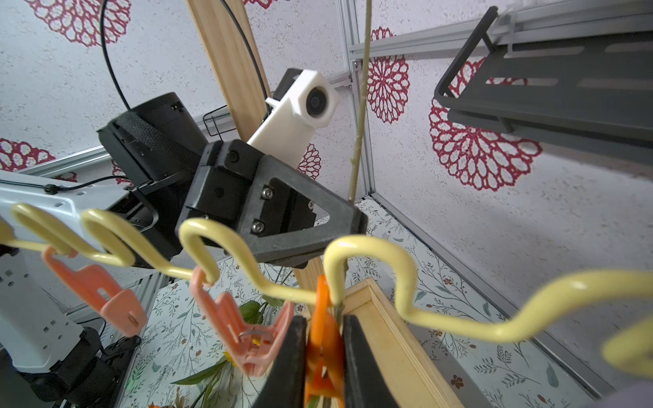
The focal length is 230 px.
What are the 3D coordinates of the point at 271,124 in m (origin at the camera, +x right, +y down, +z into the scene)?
(-0.041, -0.055, 0.178)

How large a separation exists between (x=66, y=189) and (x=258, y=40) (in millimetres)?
501

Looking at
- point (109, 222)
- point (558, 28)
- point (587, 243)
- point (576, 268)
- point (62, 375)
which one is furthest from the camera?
point (62, 375)

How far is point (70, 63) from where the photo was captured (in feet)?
1.573

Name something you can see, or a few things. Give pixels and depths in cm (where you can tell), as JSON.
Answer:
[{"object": "orange clothespin", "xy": [323, 347], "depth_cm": 7.7}, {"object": "clothes hanger", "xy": [406, 279]}]

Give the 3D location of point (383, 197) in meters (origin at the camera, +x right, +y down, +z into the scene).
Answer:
(0.208, -0.009, 0.799)

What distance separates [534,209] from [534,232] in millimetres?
37

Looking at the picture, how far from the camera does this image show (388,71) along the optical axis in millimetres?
548

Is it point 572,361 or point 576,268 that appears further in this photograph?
point 572,361

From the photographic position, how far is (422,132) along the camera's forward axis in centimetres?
51.3

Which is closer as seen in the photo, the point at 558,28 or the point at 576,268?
the point at 558,28

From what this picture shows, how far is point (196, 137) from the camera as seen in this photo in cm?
19.2

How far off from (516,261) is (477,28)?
0.360 m

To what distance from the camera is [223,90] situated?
229 millimetres

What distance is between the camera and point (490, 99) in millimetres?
268

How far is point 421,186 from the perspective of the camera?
584 mm

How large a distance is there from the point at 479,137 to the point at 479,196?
0.348ft

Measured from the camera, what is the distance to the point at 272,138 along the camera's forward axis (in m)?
0.183
